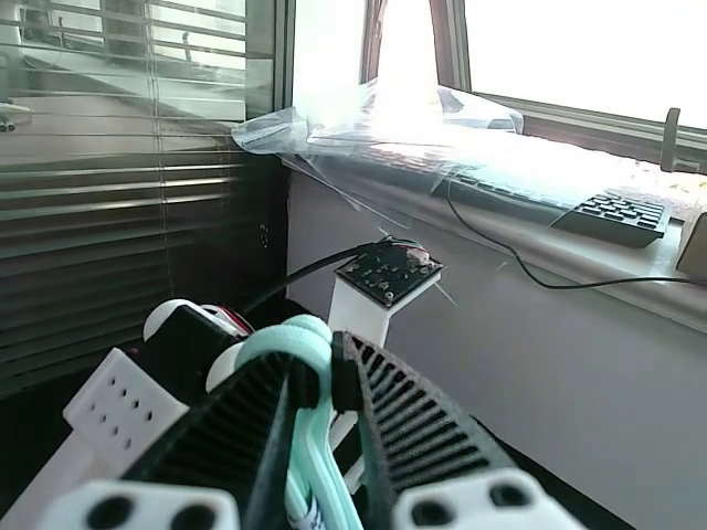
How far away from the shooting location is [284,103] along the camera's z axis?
68.5cm

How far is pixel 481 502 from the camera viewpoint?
0.245 feet

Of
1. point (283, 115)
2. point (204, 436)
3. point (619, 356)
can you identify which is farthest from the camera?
point (283, 115)

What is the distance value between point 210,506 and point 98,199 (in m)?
0.60

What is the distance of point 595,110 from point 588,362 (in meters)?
0.49

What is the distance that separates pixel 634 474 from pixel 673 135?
47.9 centimetres

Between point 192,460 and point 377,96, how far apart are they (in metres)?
0.68

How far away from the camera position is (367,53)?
0.74 metres

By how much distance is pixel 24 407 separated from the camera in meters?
0.60

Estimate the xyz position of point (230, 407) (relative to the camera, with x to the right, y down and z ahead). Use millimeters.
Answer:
(-24, 30, 101)

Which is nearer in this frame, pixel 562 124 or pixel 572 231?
pixel 572 231

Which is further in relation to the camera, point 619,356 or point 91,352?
point 91,352

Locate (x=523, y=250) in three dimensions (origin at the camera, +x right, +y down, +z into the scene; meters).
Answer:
(0.164, -0.007, 0.478)

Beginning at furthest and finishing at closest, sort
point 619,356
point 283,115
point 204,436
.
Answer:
point 283,115, point 619,356, point 204,436

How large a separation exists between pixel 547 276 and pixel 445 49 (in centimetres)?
57.8

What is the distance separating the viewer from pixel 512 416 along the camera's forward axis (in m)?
0.56

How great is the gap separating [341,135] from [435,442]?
0.53 m

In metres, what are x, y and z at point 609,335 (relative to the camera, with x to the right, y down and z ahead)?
(0.233, 0.070, 0.454)

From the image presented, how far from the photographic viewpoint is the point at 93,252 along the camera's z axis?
0.61 m

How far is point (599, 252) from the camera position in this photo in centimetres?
45.6

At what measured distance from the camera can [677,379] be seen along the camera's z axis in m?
0.43

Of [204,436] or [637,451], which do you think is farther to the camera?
[637,451]

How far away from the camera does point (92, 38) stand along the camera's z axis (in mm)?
533
